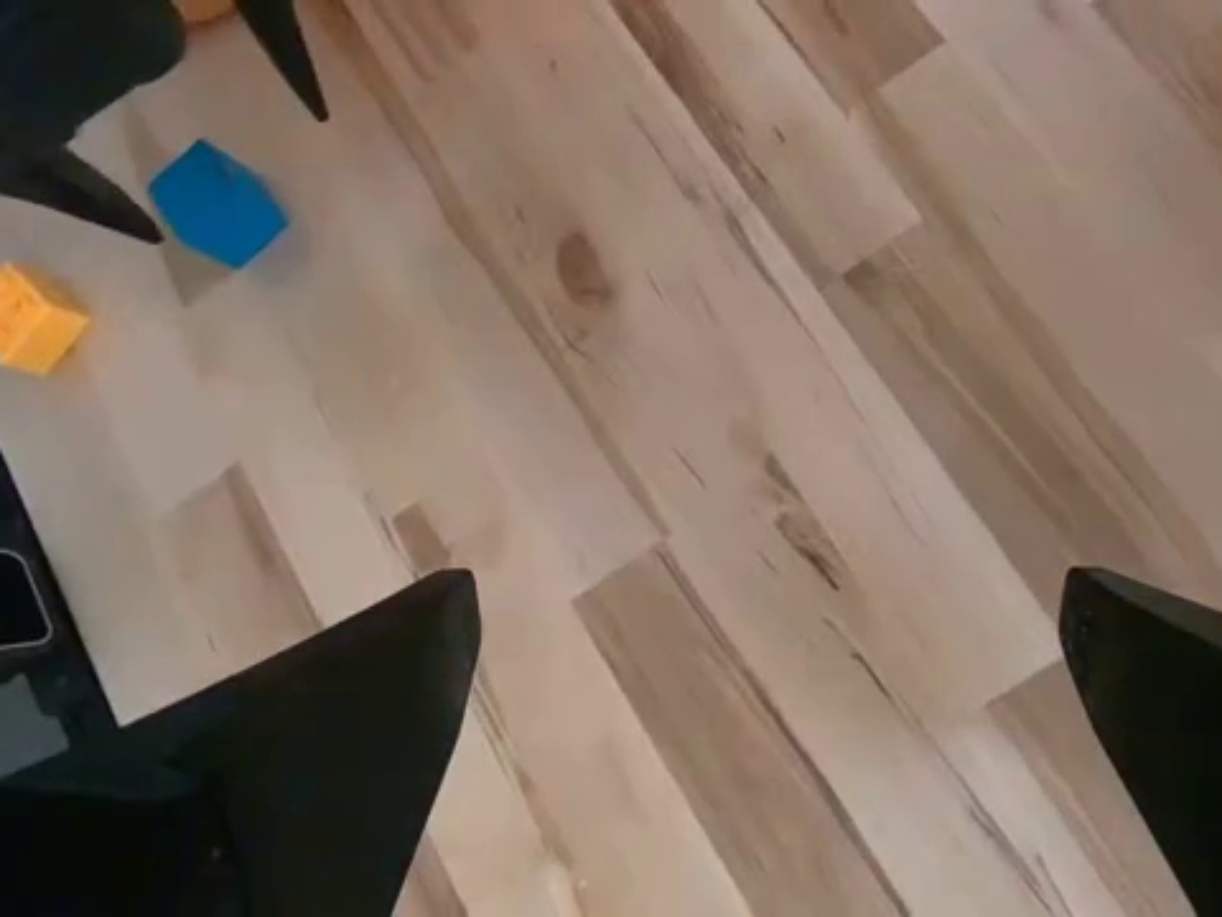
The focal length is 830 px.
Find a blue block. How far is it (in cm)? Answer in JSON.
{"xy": [212, 199], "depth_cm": 30.8}
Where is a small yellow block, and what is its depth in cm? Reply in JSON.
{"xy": [26, 319], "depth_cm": 33.3}
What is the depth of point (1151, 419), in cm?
26.2
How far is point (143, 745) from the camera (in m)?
0.062
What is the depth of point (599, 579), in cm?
29.0
